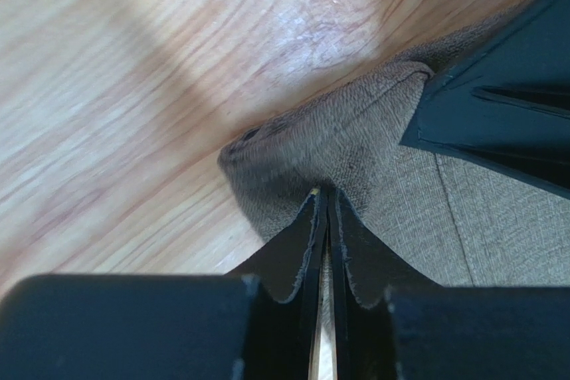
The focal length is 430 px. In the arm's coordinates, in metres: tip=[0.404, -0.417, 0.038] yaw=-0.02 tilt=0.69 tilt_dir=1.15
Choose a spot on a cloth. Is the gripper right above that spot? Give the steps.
Cloth: at (358, 131)
Where the gripper would land: (314, 184)
Offset right in the picture ≈ 0.011 m
Offset up in the picture ≈ 0.024 m
Picture right, in the arm's axes = (cos(yaw), sin(yaw)) = (cos(-0.02), sin(-0.02)) = (1.000, -0.020)
Picture up, in the arm's axes = (-sin(yaw), cos(yaw)) = (0.020, 1.000)
Move = offset right × picture right + offset up × picture up = 0.011 × (1.000, -0.020) + 0.024 × (0.020, 1.000) = (0.011, 0.024) m
New position = tip + move = (0.404, -0.417) + (0.011, 0.024) = (0.415, -0.393) m
Distance to move = √(0.011² + 0.024²) = 0.026 m
Lined up (within 0.02 m)? 0.026 ≥ 0.02, so no
